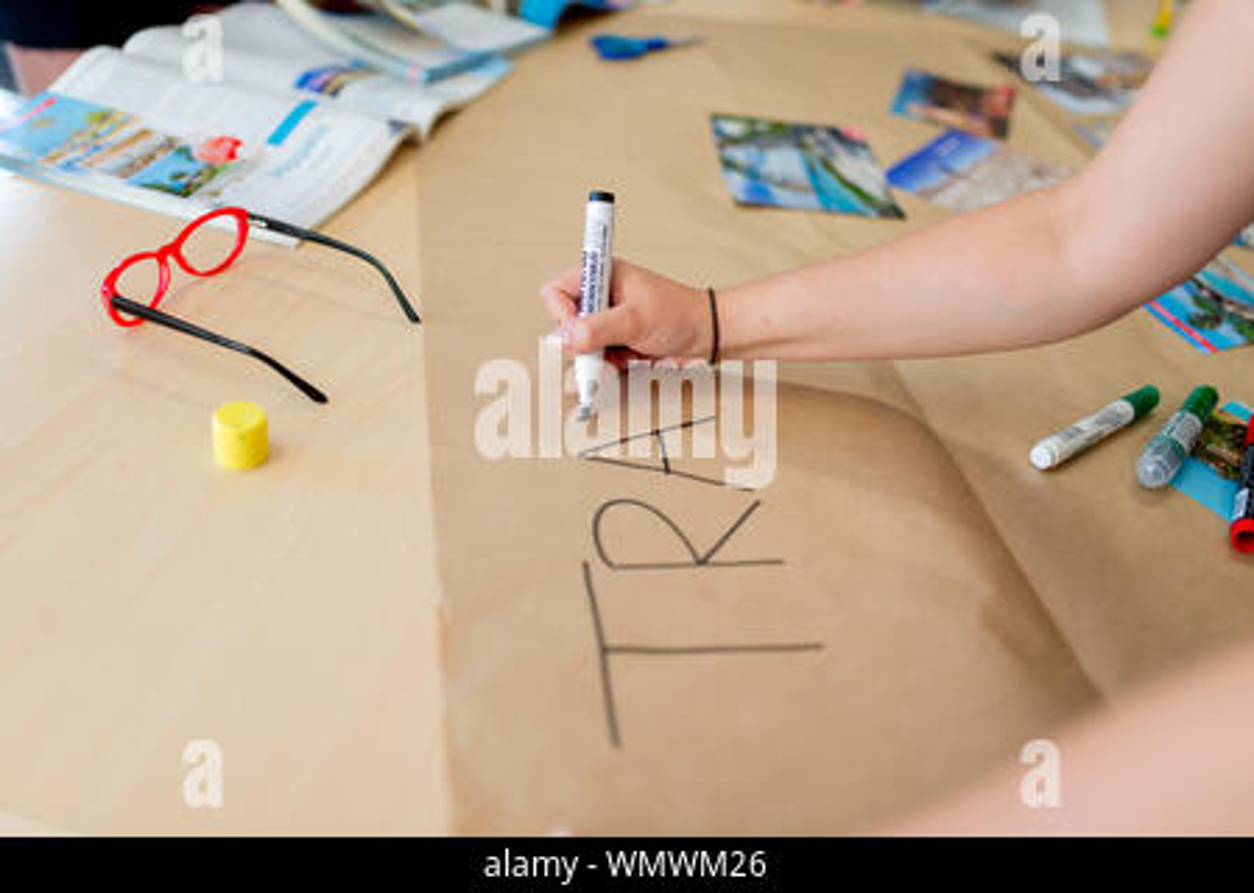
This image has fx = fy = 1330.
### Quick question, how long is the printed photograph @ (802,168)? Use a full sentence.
Physically, the printed photograph @ (802,168) is about 143mm in length.

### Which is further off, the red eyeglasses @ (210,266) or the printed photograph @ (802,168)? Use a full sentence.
Between the red eyeglasses @ (210,266) and the printed photograph @ (802,168), the one lying at greater depth is the printed photograph.

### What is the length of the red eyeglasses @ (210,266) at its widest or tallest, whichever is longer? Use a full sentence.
In real life, the red eyeglasses @ (210,266) is about 170mm long.

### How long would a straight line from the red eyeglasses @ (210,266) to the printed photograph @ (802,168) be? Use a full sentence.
The 3D distance between the red eyeglasses @ (210,266) and the printed photograph @ (802,168) comes to 420mm.

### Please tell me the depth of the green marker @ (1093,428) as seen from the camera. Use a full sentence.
In this image, the depth of the green marker @ (1093,428) is roughly 703mm.

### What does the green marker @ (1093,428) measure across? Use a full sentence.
To fit around the green marker @ (1093,428), the fingers should spread 15mm.

